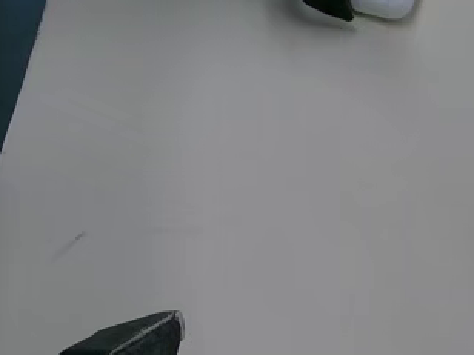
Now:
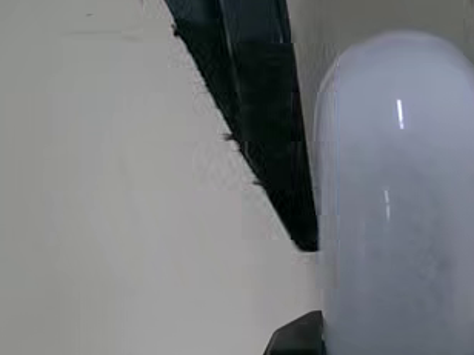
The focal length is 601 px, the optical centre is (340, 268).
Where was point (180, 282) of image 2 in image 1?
out of view
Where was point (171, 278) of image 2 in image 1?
out of view
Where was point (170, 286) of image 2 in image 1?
out of view
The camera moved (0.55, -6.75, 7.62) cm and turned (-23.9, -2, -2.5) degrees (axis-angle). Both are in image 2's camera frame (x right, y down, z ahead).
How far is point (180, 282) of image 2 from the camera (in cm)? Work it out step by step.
Same point in image 1: out of view, so can't triangulate
Depth by eye ≈ 17.1 cm
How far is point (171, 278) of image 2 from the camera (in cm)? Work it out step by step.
Same point in image 1: out of view, so can't triangulate
Depth by eye ≈ 17.1 cm
